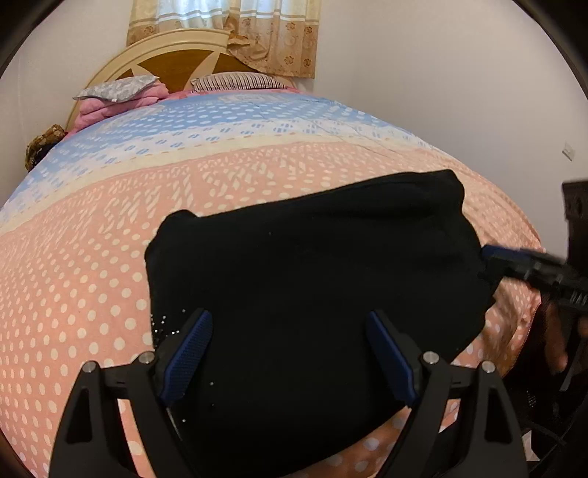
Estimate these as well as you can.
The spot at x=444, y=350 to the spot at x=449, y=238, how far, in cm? 11.2
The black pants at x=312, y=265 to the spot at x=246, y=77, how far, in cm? 154.0
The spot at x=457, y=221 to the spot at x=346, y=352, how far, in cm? 19.6
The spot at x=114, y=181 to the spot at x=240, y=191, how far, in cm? 21.2
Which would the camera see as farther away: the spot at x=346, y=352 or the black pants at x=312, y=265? black pants at x=312, y=265
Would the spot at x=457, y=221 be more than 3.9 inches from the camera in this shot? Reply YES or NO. YES
